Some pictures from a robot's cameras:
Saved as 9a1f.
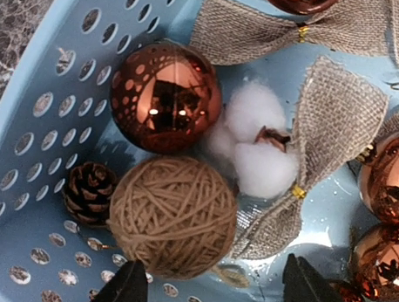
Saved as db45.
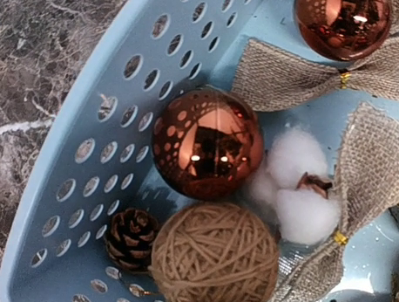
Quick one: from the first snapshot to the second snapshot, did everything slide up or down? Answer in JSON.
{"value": "down"}
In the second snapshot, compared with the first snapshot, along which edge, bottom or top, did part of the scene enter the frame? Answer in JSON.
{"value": "top"}
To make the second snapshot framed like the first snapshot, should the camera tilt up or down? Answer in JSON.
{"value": "down"}
